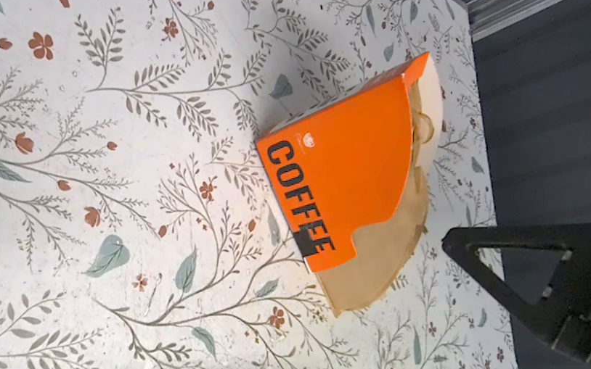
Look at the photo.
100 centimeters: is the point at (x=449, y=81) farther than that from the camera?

No.

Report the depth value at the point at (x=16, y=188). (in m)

Around 0.24 meters.

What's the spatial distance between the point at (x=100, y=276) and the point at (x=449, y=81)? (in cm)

Around 55 centimeters.

